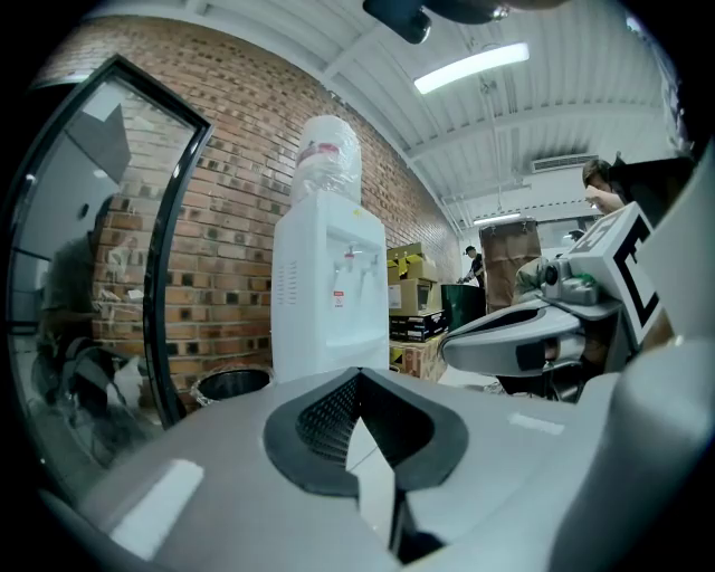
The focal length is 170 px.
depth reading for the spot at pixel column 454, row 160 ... 247 cm
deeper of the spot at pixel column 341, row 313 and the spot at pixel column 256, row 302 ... the spot at pixel column 256, row 302
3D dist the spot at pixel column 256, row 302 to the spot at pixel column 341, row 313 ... 41 cm
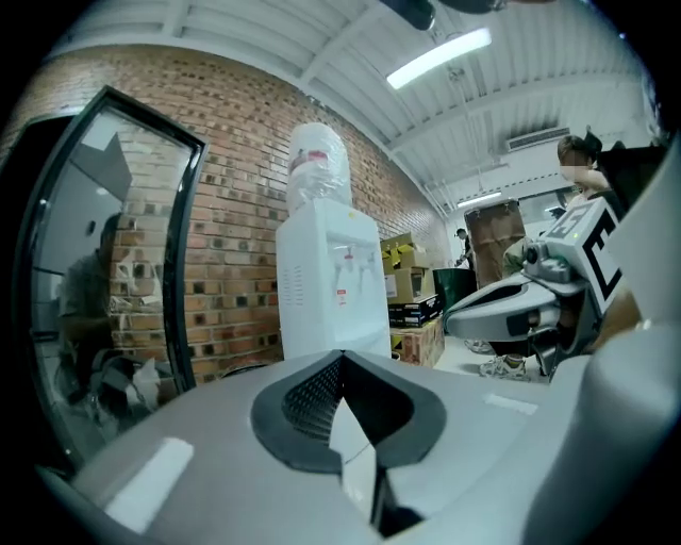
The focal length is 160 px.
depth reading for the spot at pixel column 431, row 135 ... 214 cm
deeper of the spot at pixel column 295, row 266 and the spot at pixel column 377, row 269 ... the spot at pixel column 377, row 269
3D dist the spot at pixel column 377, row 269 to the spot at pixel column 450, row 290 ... 130 cm
